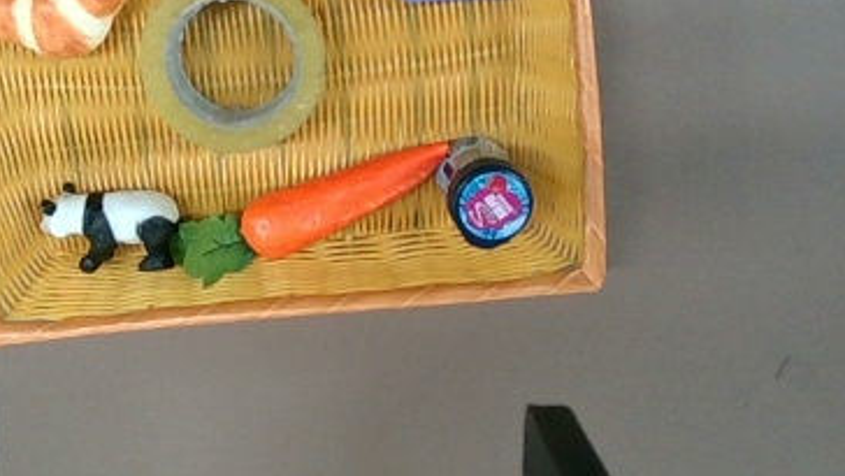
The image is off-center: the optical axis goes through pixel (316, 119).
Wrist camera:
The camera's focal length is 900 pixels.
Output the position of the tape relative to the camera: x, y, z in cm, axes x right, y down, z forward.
[-5.6, 0.7, 54.8]
